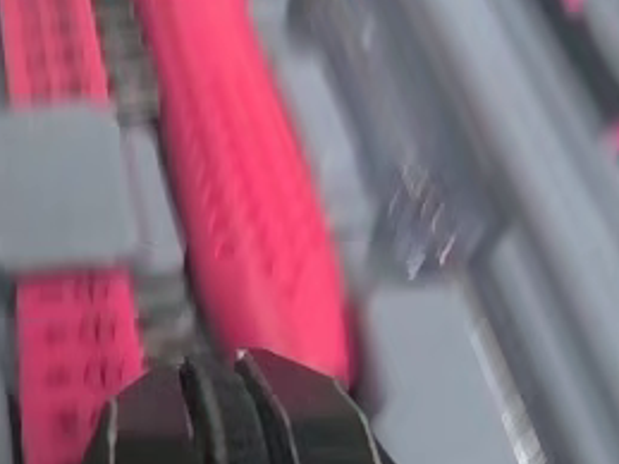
**Question:** What distance separates the spot at (x=125, y=56) from the camera in m?
**Answer:** Estimated at 0.160 m.

**Question:** What distance separates the spot at (x=137, y=70) from the camera in m?
**Answer:** Estimated at 0.158 m.

**Question:** What distance separates the spot at (x=586, y=443) from the camera in m?
**Answer:** Estimated at 0.131 m.

**Question:** What distance separates the spot at (x=311, y=376) from the camera in m?
**Answer:** Estimated at 0.090 m.

**Question:** What distance separates the spot at (x=331, y=429) from the camera in m?
**Answer:** Estimated at 0.076 m.

**Question:** What distance separates the spot at (x=3, y=460) from the camera in m?
**Answer:** Estimated at 0.115 m.

**Question:** Between the spot at (x=125, y=56) and the spot at (x=586, y=443), how far is it in m?
**Answer:** approx 0.095 m

